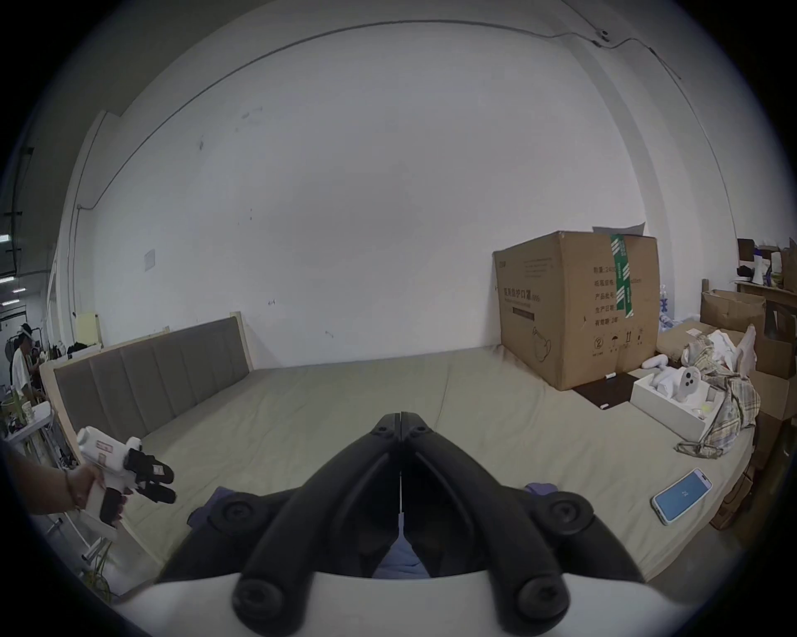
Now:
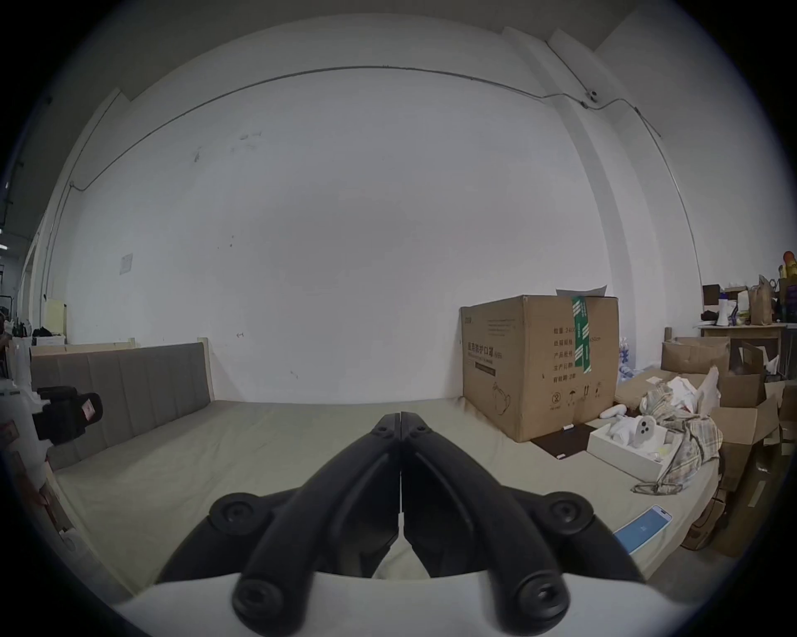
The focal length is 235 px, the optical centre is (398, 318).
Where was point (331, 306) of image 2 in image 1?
[358, 261]
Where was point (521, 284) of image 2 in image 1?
[555, 225]
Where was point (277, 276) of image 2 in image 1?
[300, 239]
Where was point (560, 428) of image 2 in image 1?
[602, 376]
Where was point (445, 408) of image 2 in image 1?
[482, 357]
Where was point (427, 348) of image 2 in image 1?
[462, 296]
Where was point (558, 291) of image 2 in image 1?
[595, 228]
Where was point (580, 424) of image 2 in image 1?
[622, 372]
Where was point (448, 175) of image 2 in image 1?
[464, 117]
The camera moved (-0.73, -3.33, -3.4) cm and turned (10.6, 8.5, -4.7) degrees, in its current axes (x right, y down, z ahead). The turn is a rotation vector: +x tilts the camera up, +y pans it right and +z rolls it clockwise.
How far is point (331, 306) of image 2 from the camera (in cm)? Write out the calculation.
Match in image 1: (358, 261)
Lens distortion: small
Corrected for the turn = (358, 261) rotated by (-10.6, -8.5, 4.7) degrees = (326, 300)
Shift in y = 300 − 306 = -6 px, too small to triangulate
Depth ≈ 121.9 cm
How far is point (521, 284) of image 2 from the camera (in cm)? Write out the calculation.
Match in image 1: (555, 225)
Lens distortion: too large to triangulate
Depth ≈ 133.3 cm
